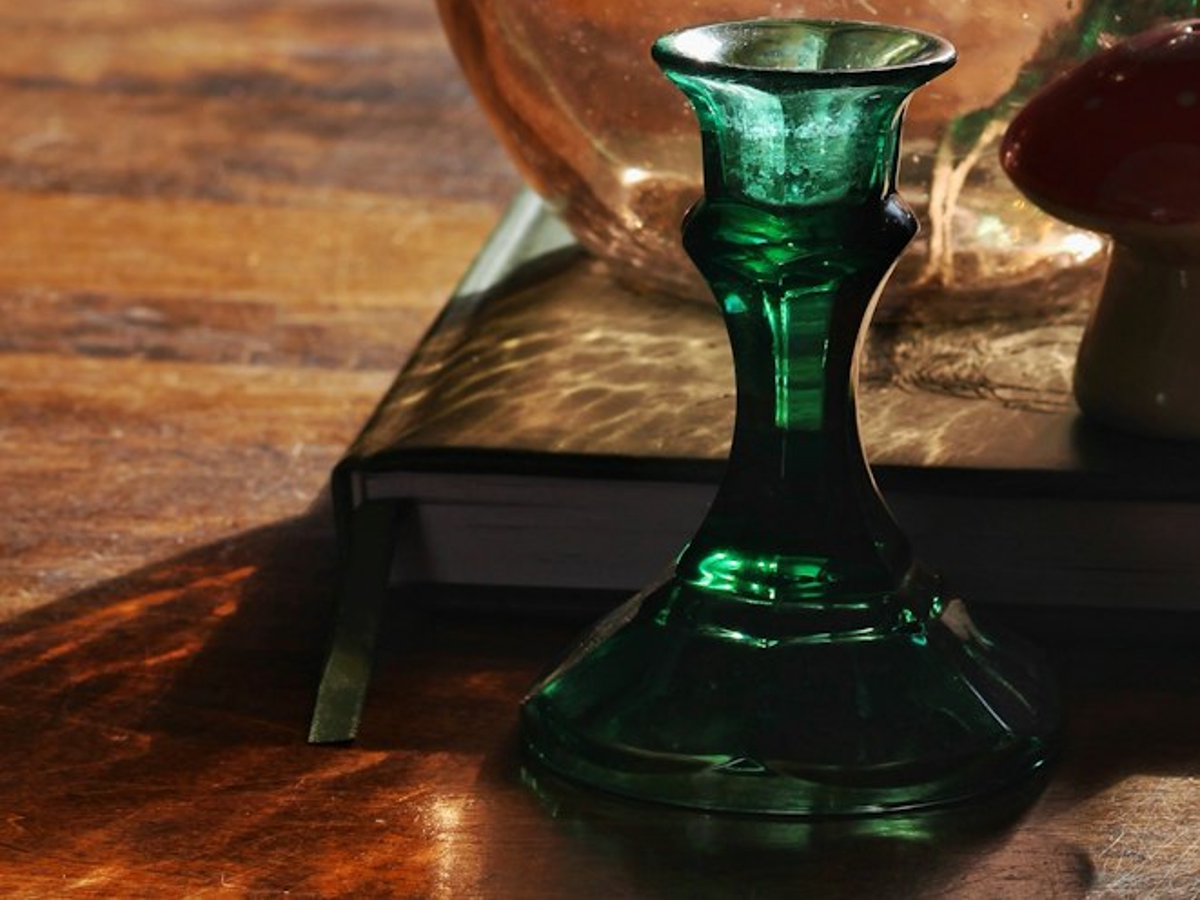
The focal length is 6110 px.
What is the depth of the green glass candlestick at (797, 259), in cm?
85.6
